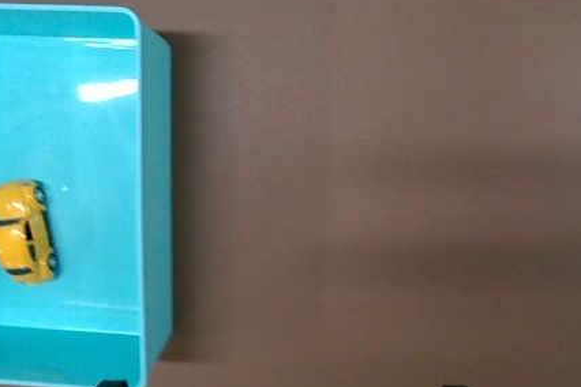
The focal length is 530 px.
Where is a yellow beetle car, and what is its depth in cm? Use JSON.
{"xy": [25, 256], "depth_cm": 51.2}
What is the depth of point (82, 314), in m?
0.559
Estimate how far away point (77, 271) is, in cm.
55.2
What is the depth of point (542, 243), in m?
0.517
